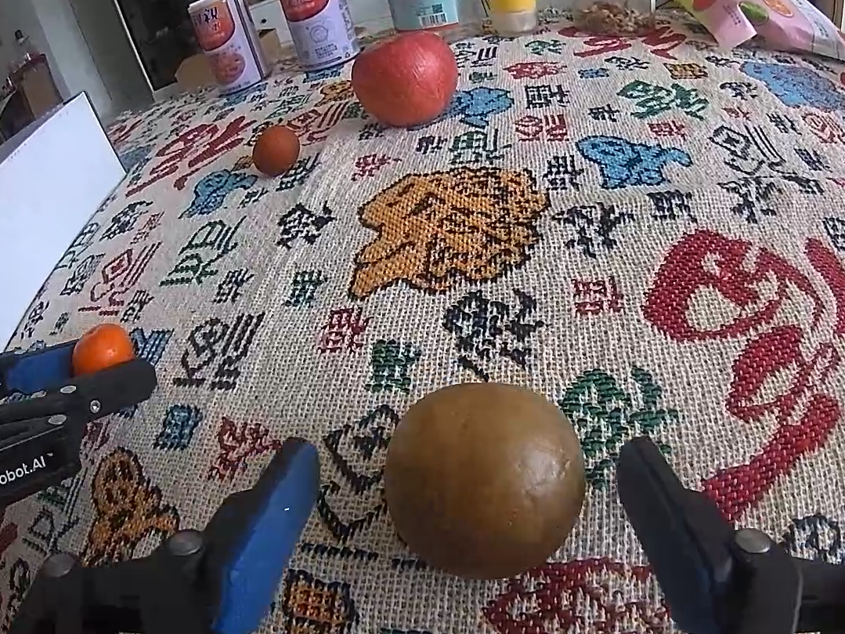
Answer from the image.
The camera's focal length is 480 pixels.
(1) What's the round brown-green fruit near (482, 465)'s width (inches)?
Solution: I'd say 1.8 inches.
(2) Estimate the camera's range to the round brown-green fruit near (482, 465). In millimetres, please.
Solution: That's 94 millimetres.
